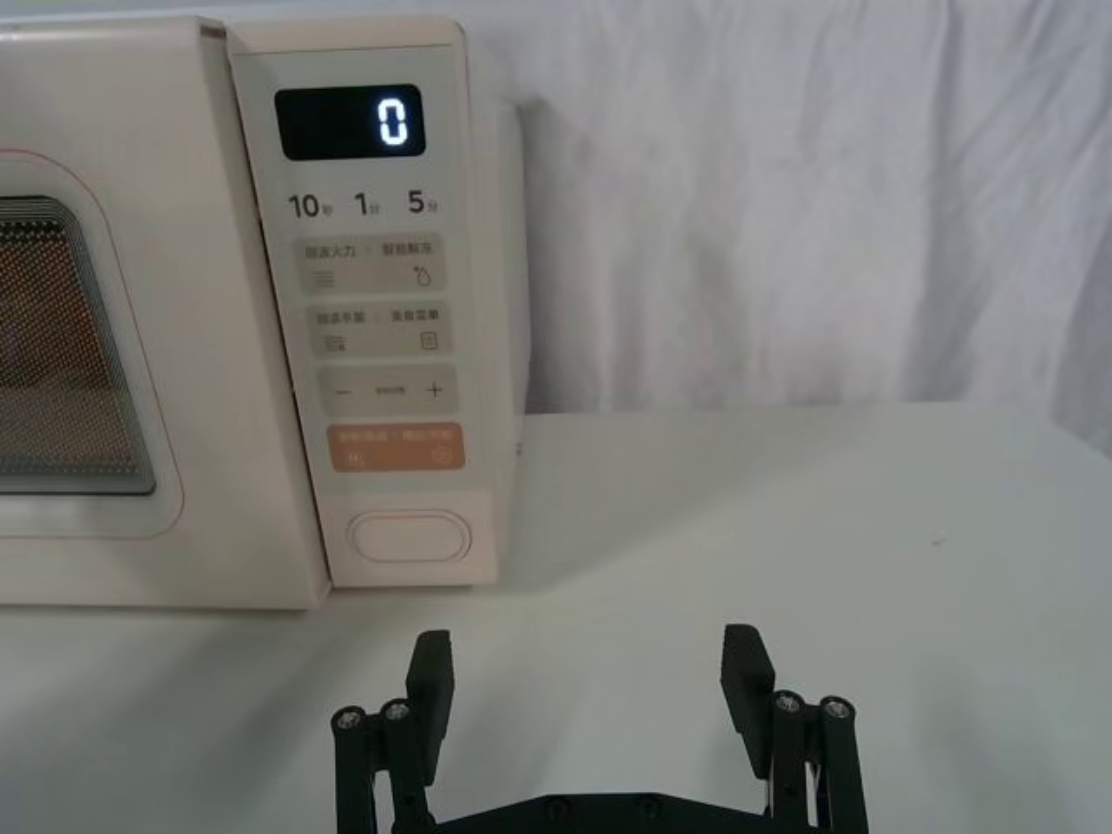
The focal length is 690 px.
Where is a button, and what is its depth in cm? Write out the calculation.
Pixel: (412, 537)
Edge pixels: (351, 536), (469, 536)
Span in pixels = 469 - 351 = 118 px
Physical span ≈ 5.4 cm
Distance from the camera = focal length × physical span / span in pixels = 690 × 5.4 / 118 = 31.6 cm
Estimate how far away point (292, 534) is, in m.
0.312
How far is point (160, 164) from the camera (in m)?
0.248
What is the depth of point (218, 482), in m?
0.304
